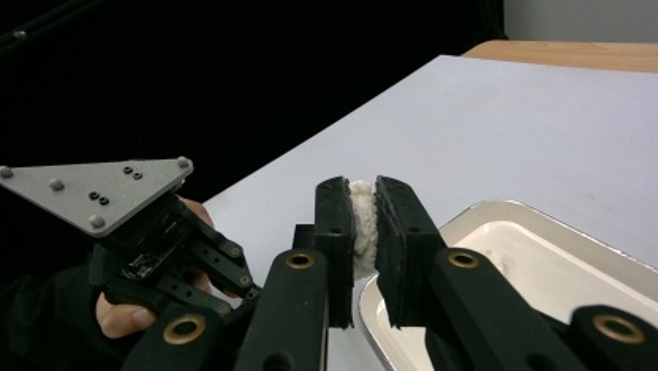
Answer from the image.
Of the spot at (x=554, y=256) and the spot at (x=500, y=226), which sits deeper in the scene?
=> The spot at (x=500, y=226) is further.
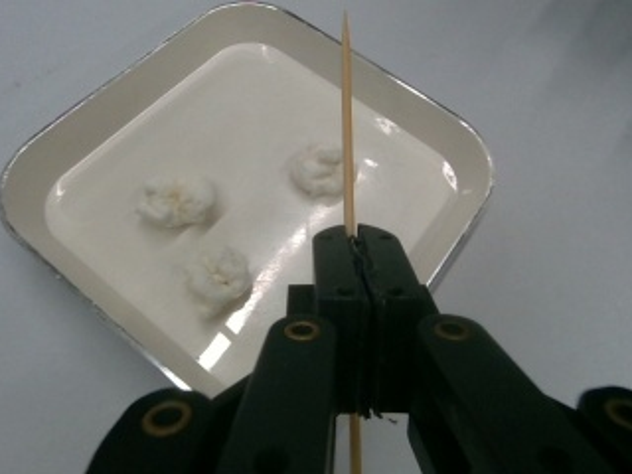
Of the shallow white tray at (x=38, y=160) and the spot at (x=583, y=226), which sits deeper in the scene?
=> The spot at (x=583, y=226) is further.
